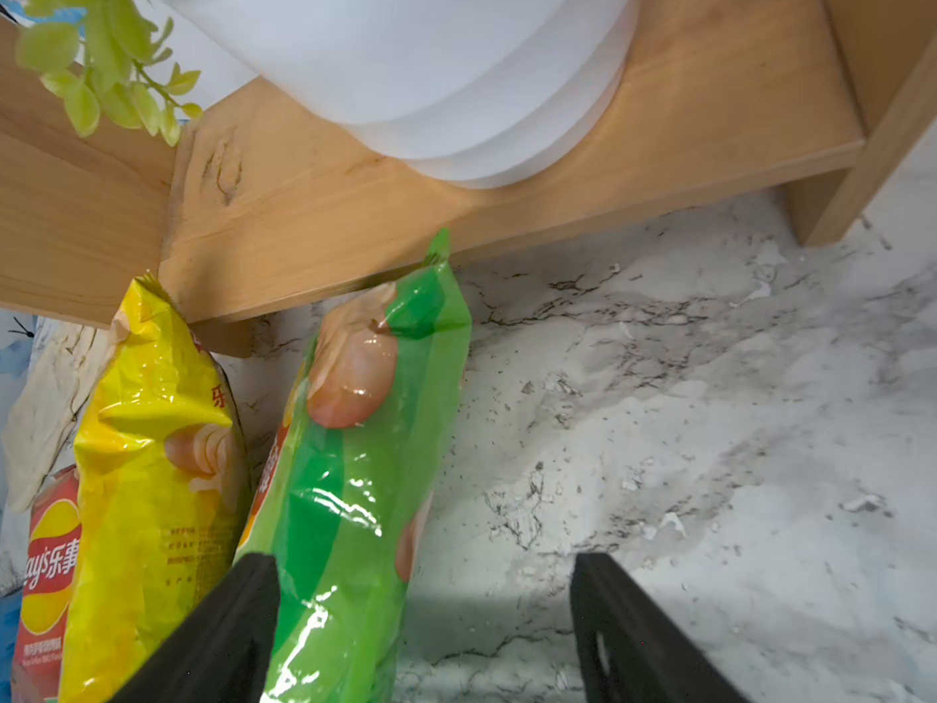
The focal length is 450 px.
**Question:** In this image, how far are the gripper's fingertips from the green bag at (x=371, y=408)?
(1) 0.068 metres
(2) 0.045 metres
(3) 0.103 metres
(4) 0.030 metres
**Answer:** 2

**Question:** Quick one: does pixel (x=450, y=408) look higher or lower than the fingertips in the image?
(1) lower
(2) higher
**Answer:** 2

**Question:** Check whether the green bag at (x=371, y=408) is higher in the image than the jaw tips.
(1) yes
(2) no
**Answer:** 1

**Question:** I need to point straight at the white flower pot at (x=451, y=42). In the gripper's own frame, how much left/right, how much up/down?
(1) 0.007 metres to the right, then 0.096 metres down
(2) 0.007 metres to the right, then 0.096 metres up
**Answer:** 2

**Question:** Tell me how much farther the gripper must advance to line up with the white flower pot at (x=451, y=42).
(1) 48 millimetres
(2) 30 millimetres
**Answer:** 1

